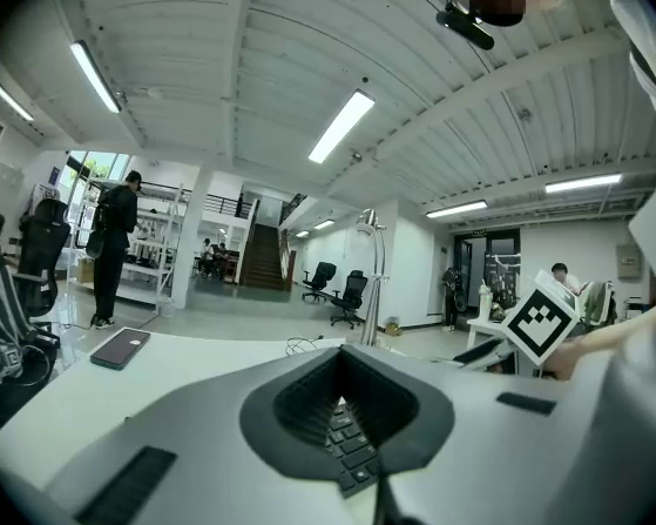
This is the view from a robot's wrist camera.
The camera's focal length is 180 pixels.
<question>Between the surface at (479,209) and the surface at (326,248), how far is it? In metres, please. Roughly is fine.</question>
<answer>Approximately 4.4 metres.</answer>
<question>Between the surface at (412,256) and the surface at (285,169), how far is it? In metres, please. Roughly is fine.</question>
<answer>Approximately 3.4 metres.</answer>
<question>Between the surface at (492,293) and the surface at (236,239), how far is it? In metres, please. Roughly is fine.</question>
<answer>Approximately 5.6 metres.</answer>
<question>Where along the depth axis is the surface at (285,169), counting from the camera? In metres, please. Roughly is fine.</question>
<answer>It's 3.4 metres away.</answer>
